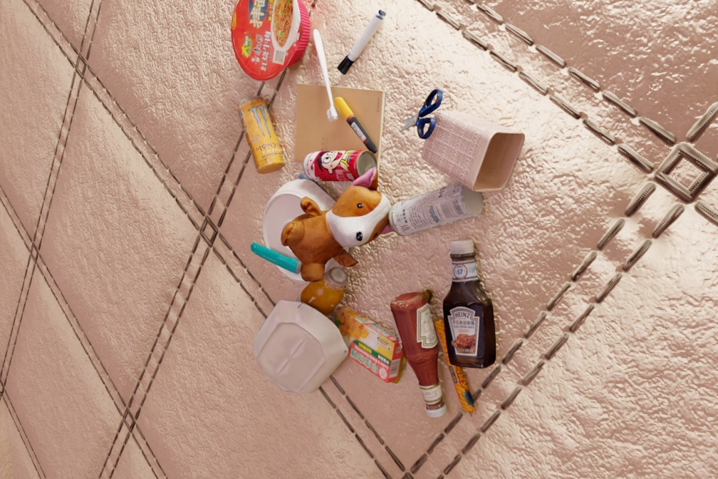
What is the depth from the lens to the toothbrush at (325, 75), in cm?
116.5
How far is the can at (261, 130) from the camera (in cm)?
128.3
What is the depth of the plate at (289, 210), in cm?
122.6
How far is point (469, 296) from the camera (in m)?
0.98
